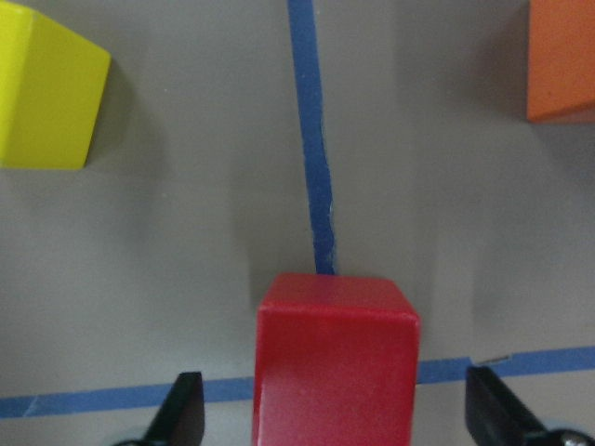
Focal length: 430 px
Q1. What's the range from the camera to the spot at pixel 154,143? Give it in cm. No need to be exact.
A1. 18 cm

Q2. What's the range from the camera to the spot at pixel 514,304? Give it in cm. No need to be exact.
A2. 17 cm

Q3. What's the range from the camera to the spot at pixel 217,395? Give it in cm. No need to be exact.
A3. 19 cm

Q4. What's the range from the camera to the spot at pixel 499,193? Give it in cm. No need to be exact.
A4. 17 cm

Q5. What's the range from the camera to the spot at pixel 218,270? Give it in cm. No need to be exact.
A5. 18 cm

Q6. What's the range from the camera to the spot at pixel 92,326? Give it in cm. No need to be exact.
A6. 19 cm

